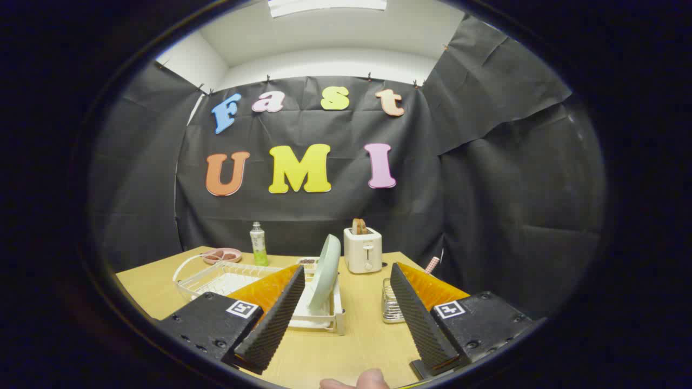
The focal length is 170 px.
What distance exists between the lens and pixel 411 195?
1010mm

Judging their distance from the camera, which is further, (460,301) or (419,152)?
(419,152)

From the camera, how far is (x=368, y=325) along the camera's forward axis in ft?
0.865

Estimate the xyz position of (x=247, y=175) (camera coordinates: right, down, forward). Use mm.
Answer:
(-585, -149, 851)

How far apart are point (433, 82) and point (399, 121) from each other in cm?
46.8

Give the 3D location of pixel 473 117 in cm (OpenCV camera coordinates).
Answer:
(60.3, -45.9, 59.7)

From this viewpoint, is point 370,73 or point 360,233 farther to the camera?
point 370,73

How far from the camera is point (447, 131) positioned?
33.85 inches

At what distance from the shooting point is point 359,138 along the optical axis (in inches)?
38.58

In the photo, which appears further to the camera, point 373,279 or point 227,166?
point 227,166

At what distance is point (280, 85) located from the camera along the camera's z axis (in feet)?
2.943

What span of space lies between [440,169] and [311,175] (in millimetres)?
799

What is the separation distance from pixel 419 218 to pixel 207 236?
1319 mm

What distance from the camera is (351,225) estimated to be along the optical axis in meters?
0.933

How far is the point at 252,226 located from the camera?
837 mm

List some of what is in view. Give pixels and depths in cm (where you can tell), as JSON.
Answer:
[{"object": "bright light panel", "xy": [327, 5]}, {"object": "dish rack", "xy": [330, 321]}, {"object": "white wall", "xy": [324, 62]}, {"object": "light wooden counter", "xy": [367, 319], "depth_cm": 29.0}]

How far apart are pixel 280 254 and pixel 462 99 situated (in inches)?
54.67

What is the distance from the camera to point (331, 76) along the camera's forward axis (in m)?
0.956
